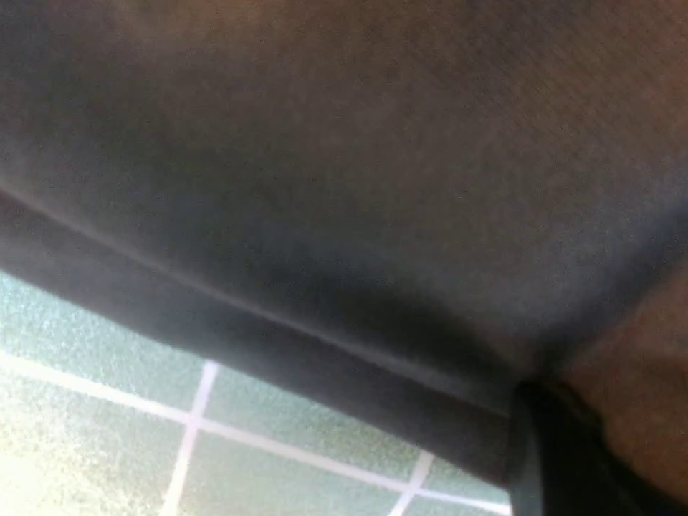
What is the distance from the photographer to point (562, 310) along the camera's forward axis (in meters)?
0.113

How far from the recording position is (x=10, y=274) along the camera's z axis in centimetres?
11.8

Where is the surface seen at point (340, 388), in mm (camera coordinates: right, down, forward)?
(-1, 25, 123)

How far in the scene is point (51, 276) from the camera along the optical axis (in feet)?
0.390

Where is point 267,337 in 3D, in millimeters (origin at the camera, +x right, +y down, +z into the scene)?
(-14, 15, 121)

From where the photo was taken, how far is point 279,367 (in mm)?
123

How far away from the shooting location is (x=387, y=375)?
4.84 inches

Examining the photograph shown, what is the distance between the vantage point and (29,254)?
11.8 cm

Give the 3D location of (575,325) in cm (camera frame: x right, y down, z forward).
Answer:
(4.1, 1.2, 11.5)

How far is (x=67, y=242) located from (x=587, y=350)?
9.5cm

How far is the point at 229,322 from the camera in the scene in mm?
121

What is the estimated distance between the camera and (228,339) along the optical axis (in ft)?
0.398

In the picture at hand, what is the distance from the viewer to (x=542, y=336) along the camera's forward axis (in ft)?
0.379
